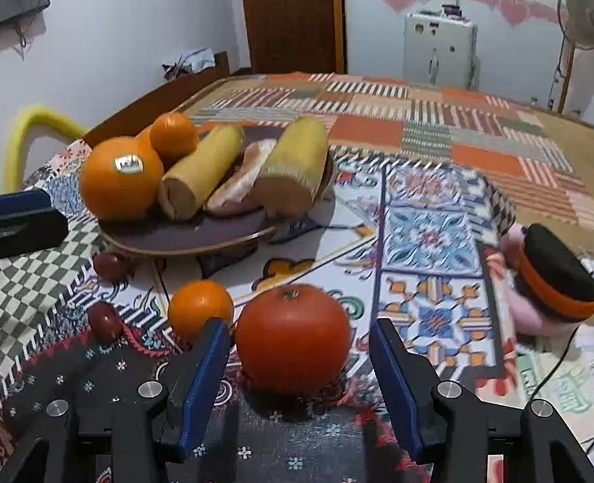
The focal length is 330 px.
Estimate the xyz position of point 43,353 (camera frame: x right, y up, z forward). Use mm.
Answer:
(-164, -72, 155)

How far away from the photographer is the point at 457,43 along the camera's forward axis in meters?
1.27

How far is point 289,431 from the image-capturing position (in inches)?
5.01

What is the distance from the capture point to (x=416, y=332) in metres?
0.16

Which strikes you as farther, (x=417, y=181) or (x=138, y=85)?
(x=138, y=85)

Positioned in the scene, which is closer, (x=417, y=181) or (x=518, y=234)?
(x=417, y=181)

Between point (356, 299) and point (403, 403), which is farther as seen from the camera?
point (356, 299)

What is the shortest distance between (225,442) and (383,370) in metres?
0.08

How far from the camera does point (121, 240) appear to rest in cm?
20.1

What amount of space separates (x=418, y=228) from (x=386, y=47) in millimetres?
2010

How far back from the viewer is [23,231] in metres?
0.10

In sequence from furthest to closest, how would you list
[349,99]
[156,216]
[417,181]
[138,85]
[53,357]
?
[138,85]
[349,99]
[417,181]
[156,216]
[53,357]

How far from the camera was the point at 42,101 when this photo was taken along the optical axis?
1.00 m

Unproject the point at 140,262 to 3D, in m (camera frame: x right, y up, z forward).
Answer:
(-0.112, -0.015, 0.216)

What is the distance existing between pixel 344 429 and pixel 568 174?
87.8cm

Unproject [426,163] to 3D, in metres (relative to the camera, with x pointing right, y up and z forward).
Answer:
(0.124, 0.075, 0.290)

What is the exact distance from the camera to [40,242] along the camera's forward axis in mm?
115

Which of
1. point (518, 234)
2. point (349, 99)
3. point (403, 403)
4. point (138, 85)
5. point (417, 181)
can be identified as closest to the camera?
point (403, 403)

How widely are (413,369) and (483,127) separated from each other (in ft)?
3.12

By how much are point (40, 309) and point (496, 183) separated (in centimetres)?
75.0

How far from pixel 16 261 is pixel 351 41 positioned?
212.3cm

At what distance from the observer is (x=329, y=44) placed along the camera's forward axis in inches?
91.35

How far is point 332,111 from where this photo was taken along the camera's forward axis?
0.90m
